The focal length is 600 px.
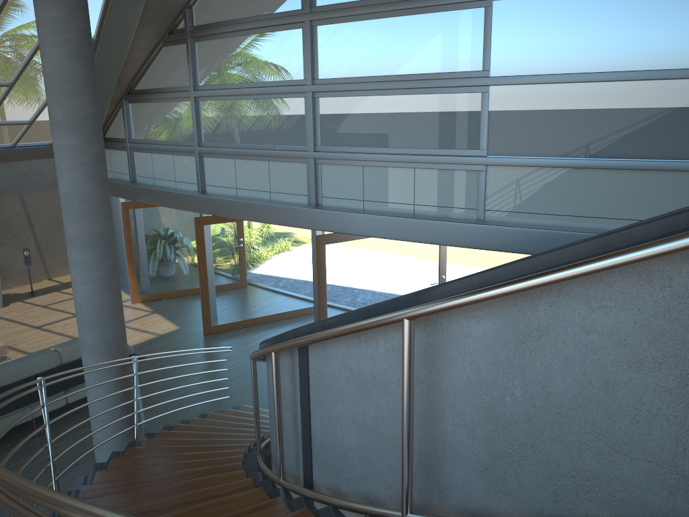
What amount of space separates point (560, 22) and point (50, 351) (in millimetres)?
6729

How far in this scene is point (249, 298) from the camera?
10092 millimetres

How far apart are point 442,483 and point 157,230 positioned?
10.3 m

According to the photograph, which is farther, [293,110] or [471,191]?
[293,110]

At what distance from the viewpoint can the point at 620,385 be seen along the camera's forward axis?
151 centimetres

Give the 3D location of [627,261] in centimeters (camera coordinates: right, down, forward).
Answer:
(63, 1, 133)

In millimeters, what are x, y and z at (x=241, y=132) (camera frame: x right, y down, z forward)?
(-1569, -1917, 9066)

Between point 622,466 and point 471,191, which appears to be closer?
point 622,466

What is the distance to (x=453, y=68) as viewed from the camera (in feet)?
22.6

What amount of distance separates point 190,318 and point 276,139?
3.88 m

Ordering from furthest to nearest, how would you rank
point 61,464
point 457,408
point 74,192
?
point 61,464 → point 74,192 → point 457,408

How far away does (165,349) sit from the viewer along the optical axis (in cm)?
929

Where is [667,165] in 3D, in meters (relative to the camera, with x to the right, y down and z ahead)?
(3.23, -0.93, 5.98)

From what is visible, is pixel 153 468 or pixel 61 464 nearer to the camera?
pixel 153 468

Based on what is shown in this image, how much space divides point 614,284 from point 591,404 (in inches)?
13.3

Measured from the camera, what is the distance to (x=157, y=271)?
11599mm

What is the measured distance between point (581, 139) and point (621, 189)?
26.5 inches

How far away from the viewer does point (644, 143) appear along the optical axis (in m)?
6.09

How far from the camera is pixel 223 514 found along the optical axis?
279 centimetres

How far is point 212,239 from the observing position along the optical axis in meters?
9.56

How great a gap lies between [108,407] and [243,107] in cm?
520

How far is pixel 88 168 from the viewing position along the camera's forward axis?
4.70 meters

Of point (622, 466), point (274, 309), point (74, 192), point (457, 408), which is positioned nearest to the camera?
point (622, 466)
